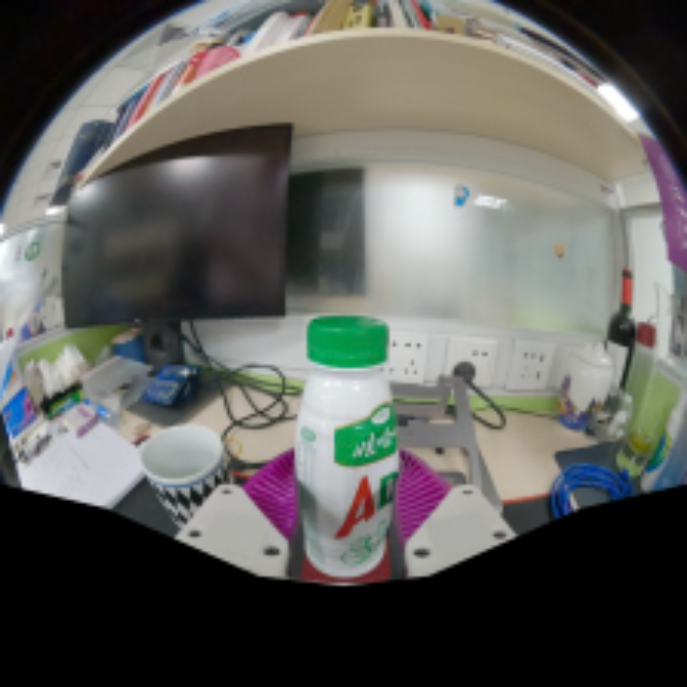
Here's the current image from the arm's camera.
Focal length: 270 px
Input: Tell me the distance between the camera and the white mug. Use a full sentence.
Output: The estimated depth of the white mug from the camera is 7.7 in.
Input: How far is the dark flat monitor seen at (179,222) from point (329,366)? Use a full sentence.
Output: Measured in 3D, the distance from the dark flat monitor seen at (179,222) to point (329,366) is 16.3 in.
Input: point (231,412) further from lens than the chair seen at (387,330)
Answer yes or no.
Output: I don't see any chair in this image.
